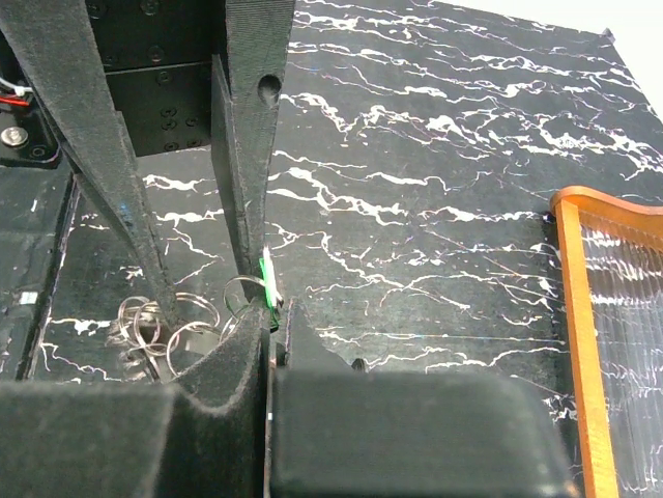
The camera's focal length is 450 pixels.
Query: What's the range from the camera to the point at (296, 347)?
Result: 9.7cm
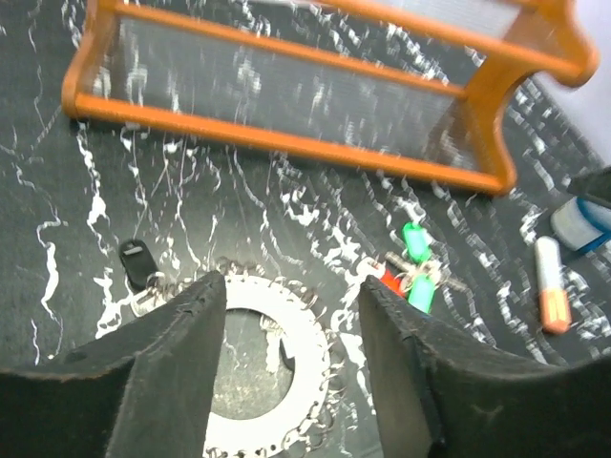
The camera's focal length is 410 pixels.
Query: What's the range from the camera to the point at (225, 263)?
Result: 35.8cm
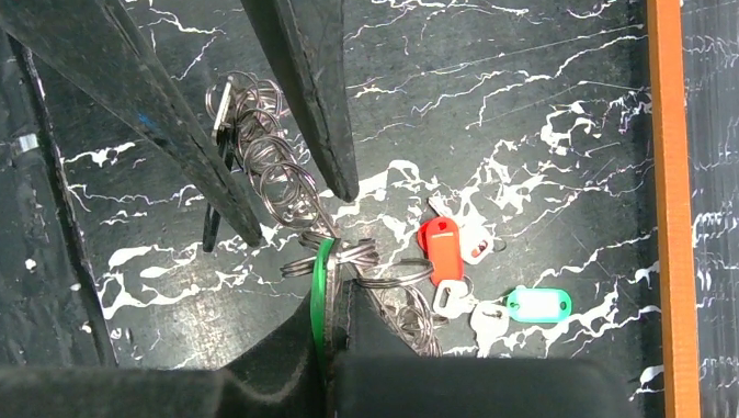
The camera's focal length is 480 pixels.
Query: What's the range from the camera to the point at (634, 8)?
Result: 35.7cm
